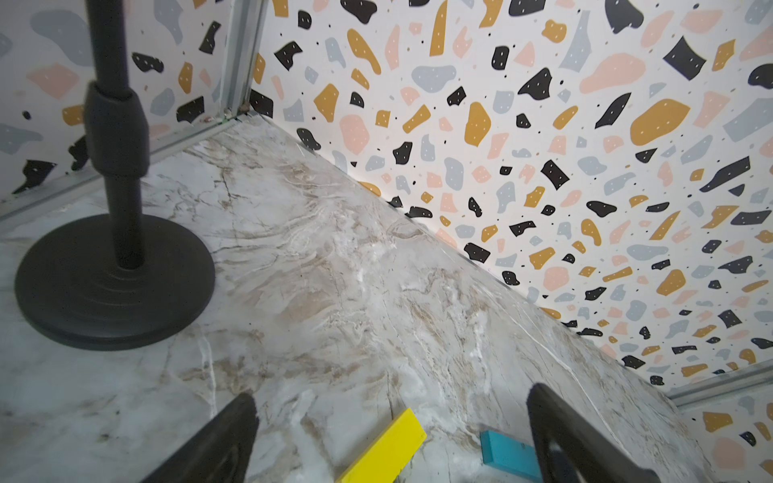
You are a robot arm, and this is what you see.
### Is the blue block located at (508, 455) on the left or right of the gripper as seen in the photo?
right

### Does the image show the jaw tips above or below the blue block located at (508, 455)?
Above

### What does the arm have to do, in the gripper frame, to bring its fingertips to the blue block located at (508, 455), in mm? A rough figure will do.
138 to the right / 232 down / 107 forward

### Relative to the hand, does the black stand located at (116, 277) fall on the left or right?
left

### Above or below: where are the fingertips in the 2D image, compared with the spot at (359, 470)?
Above

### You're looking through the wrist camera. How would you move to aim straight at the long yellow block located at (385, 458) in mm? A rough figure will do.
3 to the right / 161 down

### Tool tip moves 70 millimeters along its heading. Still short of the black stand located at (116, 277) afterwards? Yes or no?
Yes

